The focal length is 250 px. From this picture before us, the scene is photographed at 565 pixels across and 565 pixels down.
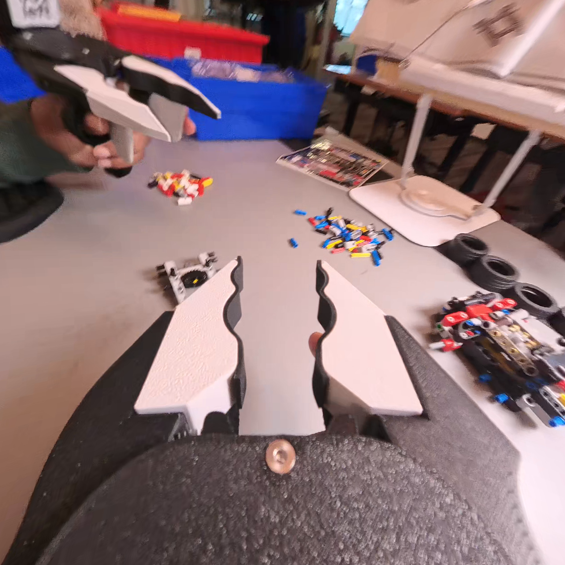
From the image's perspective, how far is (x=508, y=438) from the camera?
0.178 metres

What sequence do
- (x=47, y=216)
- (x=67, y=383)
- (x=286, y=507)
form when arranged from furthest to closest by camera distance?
1. (x=47, y=216)
2. (x=67, y=383)
3. (x=286, y=507)

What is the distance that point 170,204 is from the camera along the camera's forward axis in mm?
334

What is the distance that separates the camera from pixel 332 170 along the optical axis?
476 millimetres

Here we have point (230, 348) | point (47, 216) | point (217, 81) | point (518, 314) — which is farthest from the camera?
point (217, 81)

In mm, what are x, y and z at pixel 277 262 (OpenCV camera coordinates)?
(-5, -23, 279)

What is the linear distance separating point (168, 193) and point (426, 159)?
2.488 meters

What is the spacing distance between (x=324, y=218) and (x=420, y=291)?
15.7cm

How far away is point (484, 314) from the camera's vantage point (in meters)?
0.224

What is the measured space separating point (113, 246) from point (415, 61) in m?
0.427

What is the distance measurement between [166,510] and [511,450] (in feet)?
0.775

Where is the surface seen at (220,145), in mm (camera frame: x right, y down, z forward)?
(-126, -277, 497)

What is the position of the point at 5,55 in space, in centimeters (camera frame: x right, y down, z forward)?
(-45.0, -37.0, 40.1)

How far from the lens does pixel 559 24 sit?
9.08 inches

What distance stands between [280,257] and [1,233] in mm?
283

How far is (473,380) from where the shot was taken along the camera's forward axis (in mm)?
206

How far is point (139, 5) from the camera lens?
91.7 centimetres

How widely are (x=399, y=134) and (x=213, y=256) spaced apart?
2544 mm

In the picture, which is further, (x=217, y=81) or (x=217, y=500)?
(x=217, y=81)

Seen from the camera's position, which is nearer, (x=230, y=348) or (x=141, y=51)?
(x=230, y=348)

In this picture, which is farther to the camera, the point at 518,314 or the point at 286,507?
the point at 518,314

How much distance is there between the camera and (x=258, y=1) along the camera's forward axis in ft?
8.408

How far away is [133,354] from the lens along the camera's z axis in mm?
76
